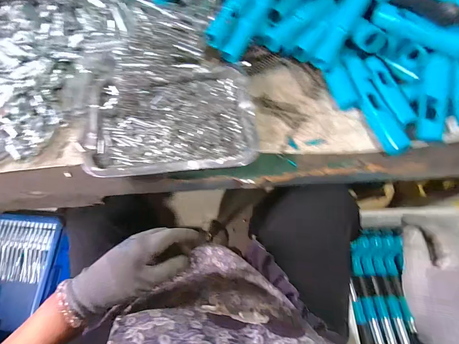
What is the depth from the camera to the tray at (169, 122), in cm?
38.5
